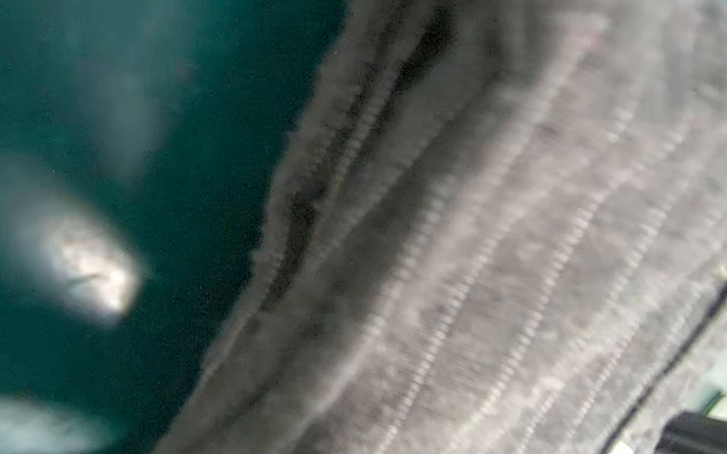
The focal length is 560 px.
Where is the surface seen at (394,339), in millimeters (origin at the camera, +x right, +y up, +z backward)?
(3, -13, -73)

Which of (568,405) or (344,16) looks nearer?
(344,16)

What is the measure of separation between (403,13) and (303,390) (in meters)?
0.04

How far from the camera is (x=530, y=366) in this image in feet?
0.28

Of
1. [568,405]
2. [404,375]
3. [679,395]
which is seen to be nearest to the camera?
[404,375]

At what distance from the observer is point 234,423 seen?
0.07 meters

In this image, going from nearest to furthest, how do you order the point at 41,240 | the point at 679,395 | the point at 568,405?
1. the point at 41,240
2. the point at 568,405
3. the point at 679,395

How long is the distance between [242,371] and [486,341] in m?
0.03

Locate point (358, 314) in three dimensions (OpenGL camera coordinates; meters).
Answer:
(-0.001, -0.010, -0.068)

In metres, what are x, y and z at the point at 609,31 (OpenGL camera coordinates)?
(0.026, 0.020, -0.065)

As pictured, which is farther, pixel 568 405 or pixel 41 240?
pixel 568 405

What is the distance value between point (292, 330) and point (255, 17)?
0.04 metres

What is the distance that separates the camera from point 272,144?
0.232ft

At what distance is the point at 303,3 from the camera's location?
2.51 inches

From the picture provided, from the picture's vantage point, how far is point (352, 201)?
0.223ft

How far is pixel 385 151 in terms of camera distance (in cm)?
6.6

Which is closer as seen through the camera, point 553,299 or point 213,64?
point 213,64

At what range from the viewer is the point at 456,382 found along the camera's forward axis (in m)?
0.08

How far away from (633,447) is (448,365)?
74mm

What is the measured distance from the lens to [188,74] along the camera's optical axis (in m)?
0.06

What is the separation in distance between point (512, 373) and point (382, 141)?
38 mm

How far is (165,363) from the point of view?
0.08 m
